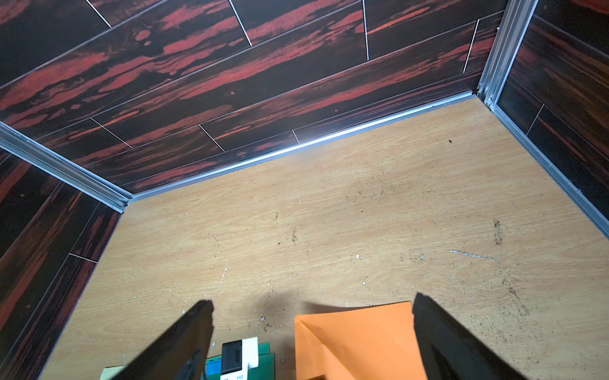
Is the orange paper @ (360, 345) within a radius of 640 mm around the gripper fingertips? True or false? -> True.
